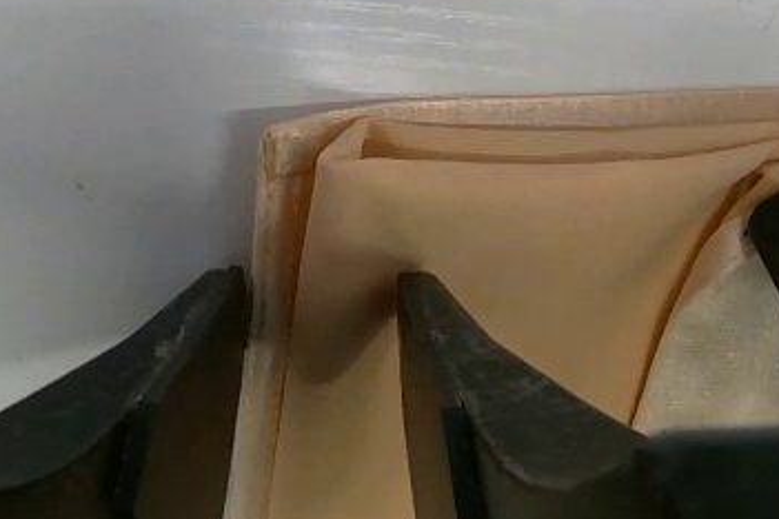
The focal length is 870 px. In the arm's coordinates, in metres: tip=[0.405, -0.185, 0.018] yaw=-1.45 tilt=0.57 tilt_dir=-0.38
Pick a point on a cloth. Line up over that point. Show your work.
Cloth: pixel (580, 222)
Spot straight below the gripper: (317, 285)
Offset right in the picture ≈ 0.049 m
Offset up in the picture ≈ 0.006 m
Picture right, in the arm's axes = (cos(yaw), sin(yaw)) = (cos(-1.45), sin(-1.45)) = (0.121, -0.993)
Picture up, in the arm's axes = (-sin(yaw), cos(yaw)) = (0.993, 0.121)
Move = offset right × picture right + offset up × picture up = 0.049 × (0.121, -0.993) + 0.006 × (0.993, 0.121) = (0.012, -0.048) m
Goal = tip + move = (0.405, -0.185) + (0.012, -0.048) = (0.417, -0.233) m
Length of the move = √(0.012² + (-0.048)²) = 0.049 m
Lined up before the move (within 0.02 m)? 0.049 ≥ 0.02, so no
